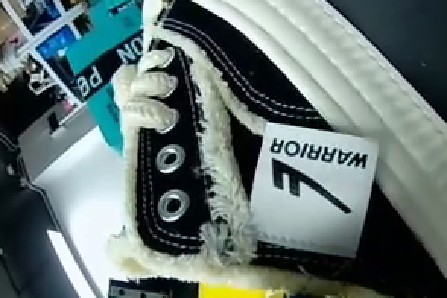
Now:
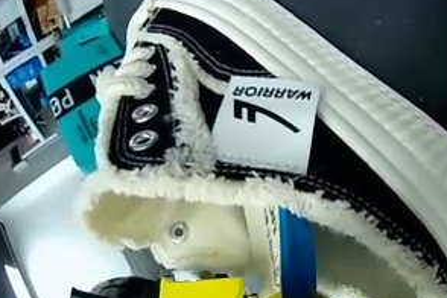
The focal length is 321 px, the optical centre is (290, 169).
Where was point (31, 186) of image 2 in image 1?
[68, 152]
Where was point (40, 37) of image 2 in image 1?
[68, 6]
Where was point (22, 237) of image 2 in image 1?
[63, 201]
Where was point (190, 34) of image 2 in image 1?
[215, 40]
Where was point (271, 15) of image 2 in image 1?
[312, 9]
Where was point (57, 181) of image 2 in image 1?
[96, 143]
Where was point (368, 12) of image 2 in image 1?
[442, 16]
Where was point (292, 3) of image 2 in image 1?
out of view
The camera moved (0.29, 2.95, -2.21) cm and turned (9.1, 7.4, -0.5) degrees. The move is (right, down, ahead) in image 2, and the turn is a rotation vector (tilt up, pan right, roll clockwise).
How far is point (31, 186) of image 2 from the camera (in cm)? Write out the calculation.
Match in image 1: (68, 152)
Lens distortion: too large to triangulate
Estimated depth ≈ 250.0 cm
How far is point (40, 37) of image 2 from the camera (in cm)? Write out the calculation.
Match in image 1: (68, 6)
Lens distortion: too large to triangulate
Estimated depth ≈ 169.9 cm
